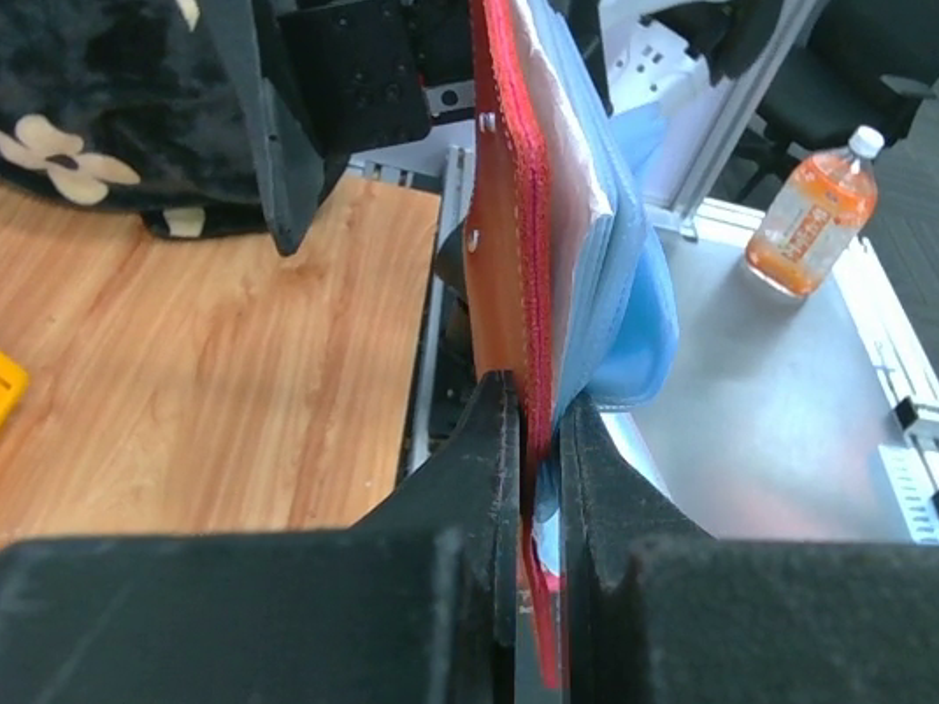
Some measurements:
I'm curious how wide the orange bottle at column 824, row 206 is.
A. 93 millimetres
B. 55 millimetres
A. 93 millimetres
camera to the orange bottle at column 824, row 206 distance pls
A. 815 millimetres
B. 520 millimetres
A. 815 millimetres
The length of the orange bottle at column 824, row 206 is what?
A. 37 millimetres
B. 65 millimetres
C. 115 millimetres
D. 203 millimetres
D. 203 millimetres
